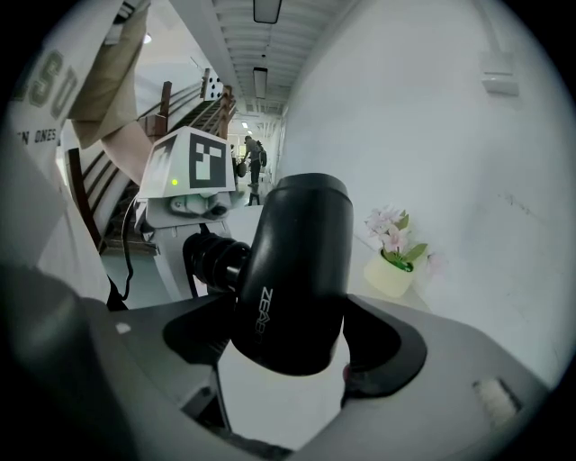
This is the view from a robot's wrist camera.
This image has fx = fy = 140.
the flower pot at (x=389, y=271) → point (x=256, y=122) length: 460.3 cm.
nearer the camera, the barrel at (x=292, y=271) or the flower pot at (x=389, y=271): The barrel.
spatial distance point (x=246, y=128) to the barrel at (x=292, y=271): 469.1 cm.
